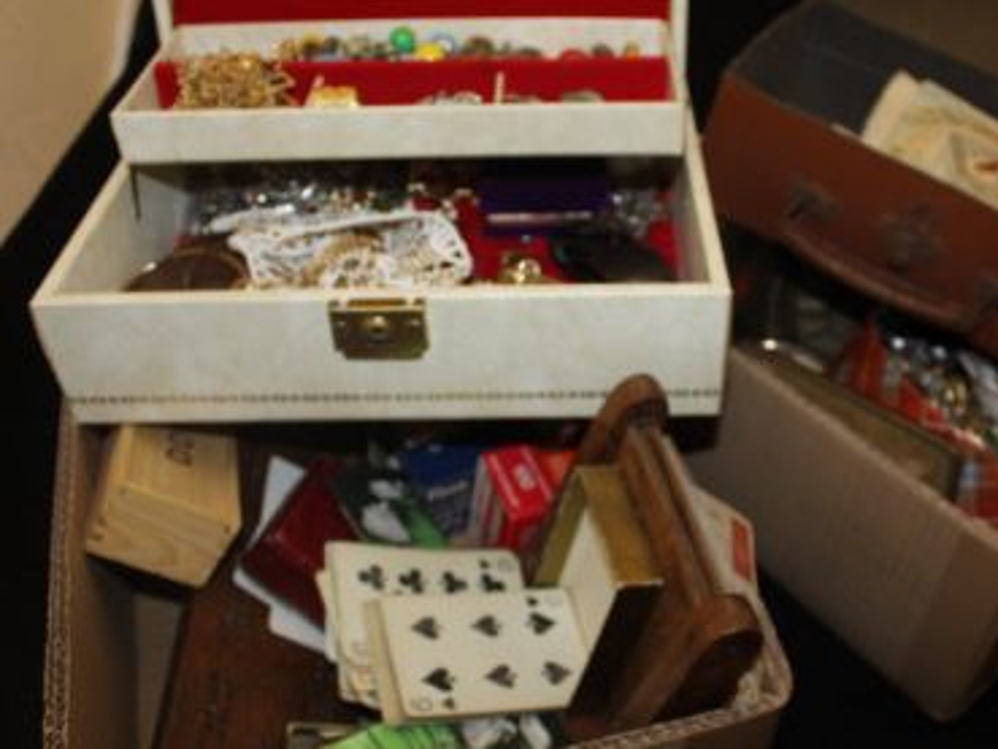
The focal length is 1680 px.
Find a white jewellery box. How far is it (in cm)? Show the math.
Location: (369, 323)
Endpoints: (39, 323), (726, 279)
Apparent size = √((726 − 39)² + (323 − 279)²) = 688 px
Actual size ≈ 30.1 cm
Depth = focal length × actual size / apparent size = 1680 × 30.1 / 688 = 73.5 cm
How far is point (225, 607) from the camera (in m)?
0.837
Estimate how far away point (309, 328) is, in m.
0.719
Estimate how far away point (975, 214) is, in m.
0.848
